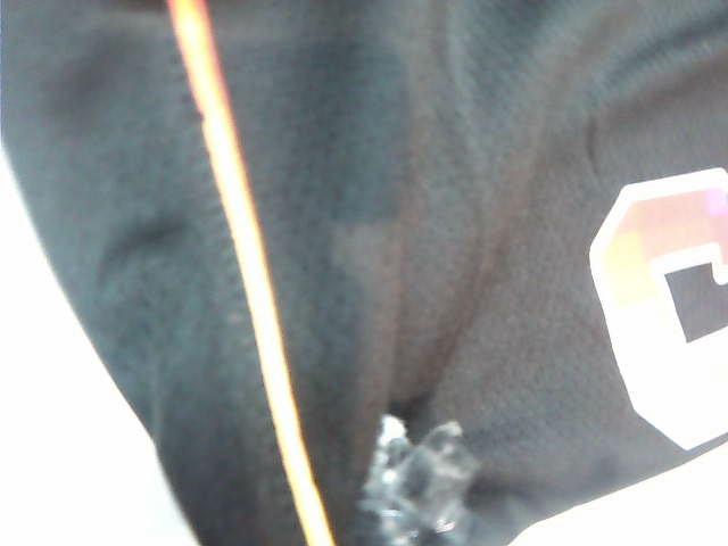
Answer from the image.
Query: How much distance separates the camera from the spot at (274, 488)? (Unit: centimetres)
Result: 11.4 centimetres
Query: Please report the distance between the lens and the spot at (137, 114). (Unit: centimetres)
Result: 11.5 centimetres
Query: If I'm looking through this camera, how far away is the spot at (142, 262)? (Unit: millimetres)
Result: 114 millimetres
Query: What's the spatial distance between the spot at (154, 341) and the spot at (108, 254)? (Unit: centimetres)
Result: 2.2 centimetres
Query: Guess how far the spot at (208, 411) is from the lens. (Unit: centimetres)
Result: 11.2 centimetres
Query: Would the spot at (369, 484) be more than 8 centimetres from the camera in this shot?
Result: Yes
